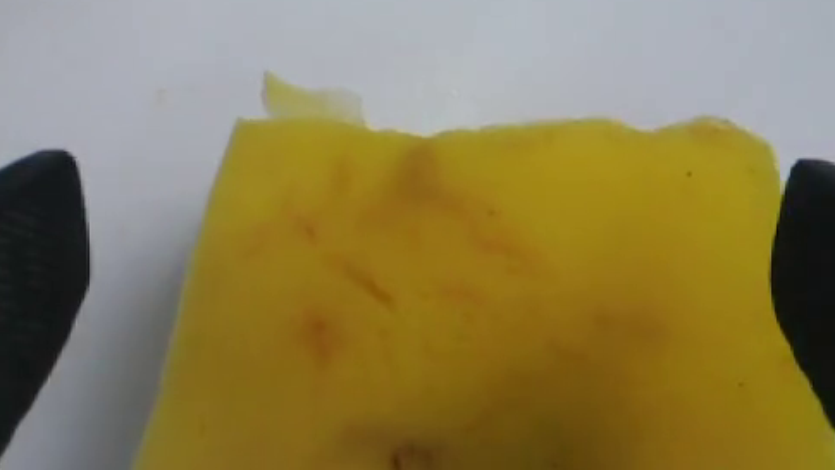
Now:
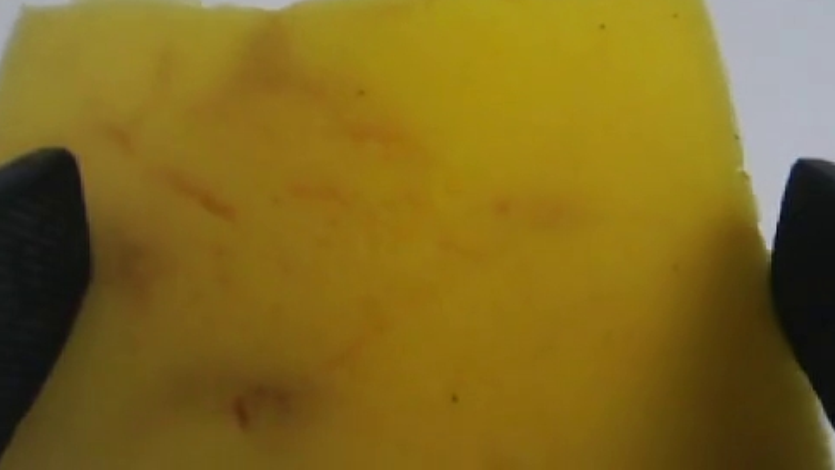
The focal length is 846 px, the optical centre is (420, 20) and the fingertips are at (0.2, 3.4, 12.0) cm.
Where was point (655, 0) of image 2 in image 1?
[734, 155]
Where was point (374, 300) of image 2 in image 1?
[497, 385]
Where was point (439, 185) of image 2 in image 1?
[551, 295]
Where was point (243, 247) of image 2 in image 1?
[397, 328]
